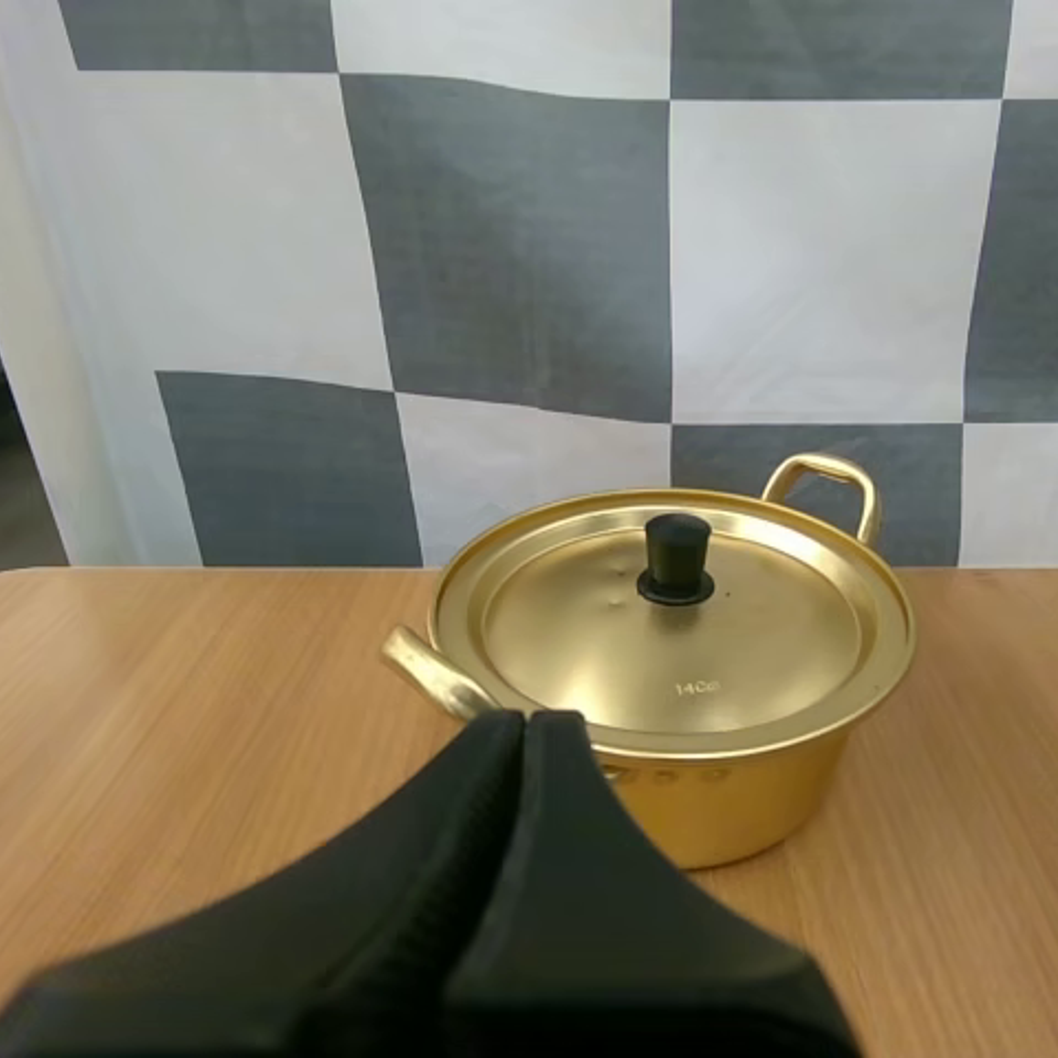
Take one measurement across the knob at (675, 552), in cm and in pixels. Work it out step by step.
True size ≈ 3.1 cm
Opposite edges: (675, 514), (675, 605)
Size in the image = 605 - 514 = 91 px
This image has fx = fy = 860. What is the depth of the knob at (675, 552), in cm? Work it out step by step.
Distance from the camera = focal length × true size / size in the image = 860 × 3.1 / 91 = 29.3 cm
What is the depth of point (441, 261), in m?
0.437
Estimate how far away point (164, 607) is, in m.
0.433
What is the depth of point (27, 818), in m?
0.309
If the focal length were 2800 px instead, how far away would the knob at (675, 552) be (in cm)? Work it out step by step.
Distance from the camera = focal length × true size / size in the image = 2800 × 3.1 / 91 = 95.4 cm
